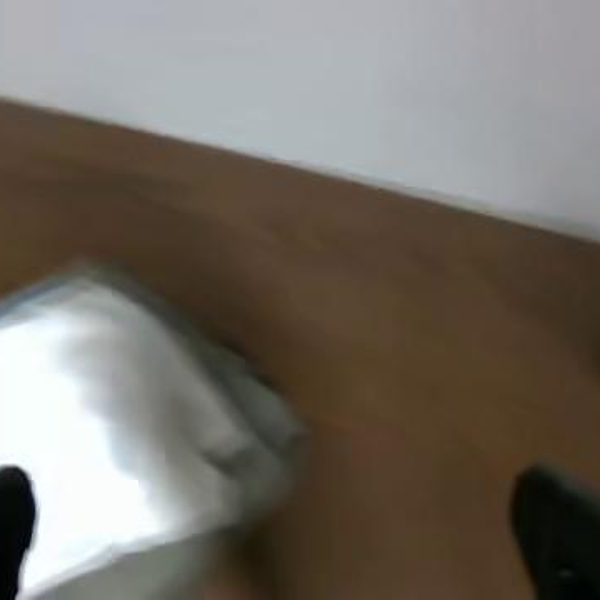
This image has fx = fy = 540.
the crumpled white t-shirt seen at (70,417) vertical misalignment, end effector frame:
18.5cm down
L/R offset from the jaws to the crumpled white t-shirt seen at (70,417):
15.3cm left
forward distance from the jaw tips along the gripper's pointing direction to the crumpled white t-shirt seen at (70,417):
25.5cm
